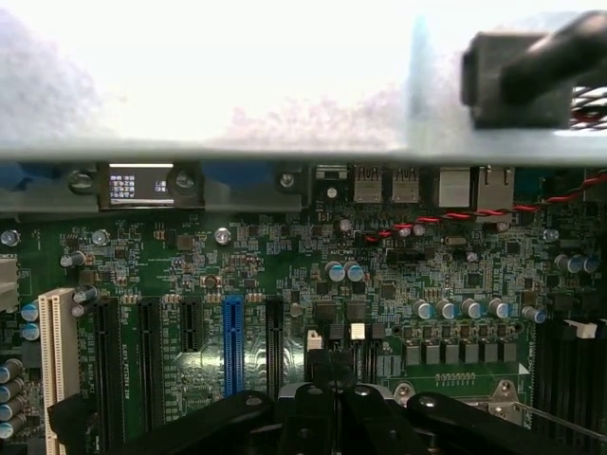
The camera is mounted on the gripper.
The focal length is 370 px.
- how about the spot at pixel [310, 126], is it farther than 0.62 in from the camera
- yes
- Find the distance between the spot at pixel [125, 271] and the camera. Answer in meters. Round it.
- 0.18 m
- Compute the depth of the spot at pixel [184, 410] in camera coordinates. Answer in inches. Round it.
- 7 in
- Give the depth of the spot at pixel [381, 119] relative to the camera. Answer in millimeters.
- 36 mm
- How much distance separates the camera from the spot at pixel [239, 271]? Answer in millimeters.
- 186 mm
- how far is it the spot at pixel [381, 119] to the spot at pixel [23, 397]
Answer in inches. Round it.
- 9 in
